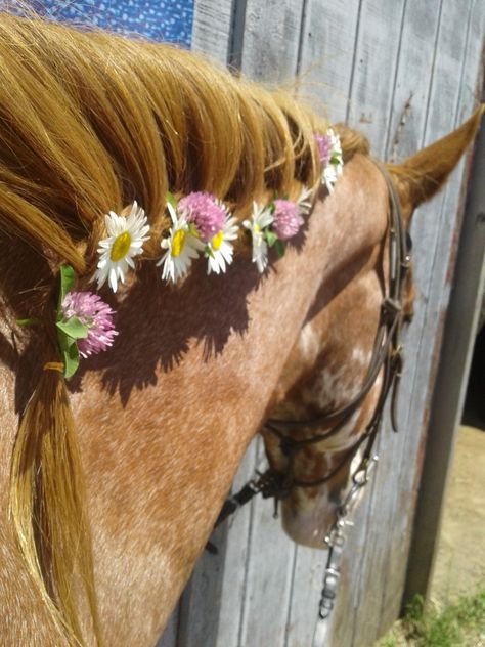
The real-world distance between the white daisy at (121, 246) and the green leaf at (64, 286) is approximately 0.04 m.
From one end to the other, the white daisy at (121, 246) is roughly 0.05 m.
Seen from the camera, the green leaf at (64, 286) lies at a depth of 0.53 m.
